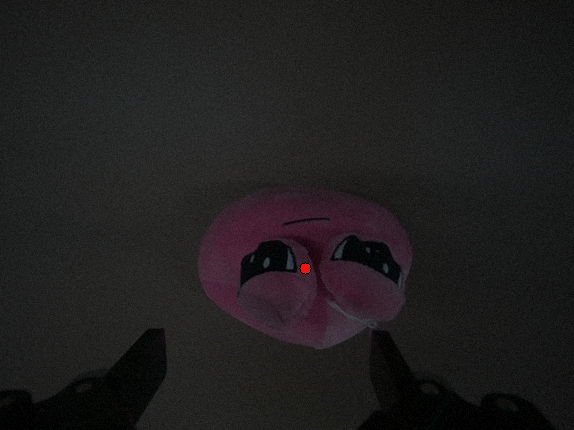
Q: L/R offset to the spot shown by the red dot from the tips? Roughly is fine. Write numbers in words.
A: Right twenty millimetres
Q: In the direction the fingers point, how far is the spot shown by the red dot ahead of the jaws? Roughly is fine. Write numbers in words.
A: Fifty-one millimetres
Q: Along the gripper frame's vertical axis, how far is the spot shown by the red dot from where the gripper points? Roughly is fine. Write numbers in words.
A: Up twenty-eight millimetres
